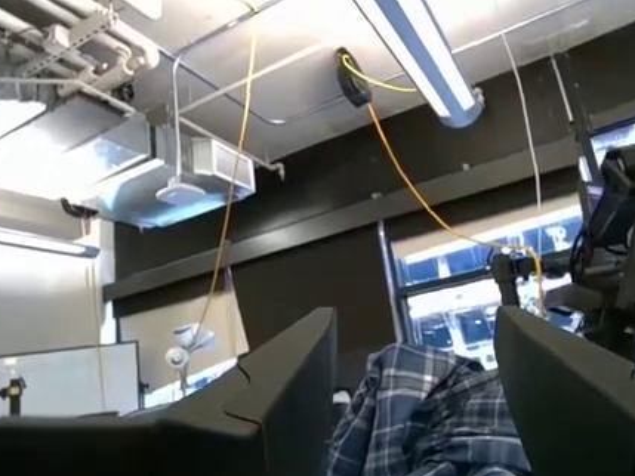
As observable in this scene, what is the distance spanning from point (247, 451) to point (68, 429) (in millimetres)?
22

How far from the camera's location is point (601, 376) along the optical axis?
64 mm

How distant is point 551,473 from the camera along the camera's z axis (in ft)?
0.251

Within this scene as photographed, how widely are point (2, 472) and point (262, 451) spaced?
28 mm

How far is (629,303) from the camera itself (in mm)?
410

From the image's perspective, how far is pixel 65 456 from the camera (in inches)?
1.50

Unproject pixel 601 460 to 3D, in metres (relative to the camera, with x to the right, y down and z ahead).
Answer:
(0.038, 0.030, 0.060)

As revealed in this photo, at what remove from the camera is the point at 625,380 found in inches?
2.49

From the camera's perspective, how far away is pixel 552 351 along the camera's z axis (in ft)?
0.242

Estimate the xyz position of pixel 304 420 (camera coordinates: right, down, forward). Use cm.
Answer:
(-0.2, 2.9, 7.7)

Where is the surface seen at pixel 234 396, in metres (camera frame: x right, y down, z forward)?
(-0.011, 0.022, 0.066)

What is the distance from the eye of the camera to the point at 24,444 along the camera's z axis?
1.51 inches

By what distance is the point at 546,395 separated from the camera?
0.075m

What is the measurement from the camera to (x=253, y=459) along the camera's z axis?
0.186 feet
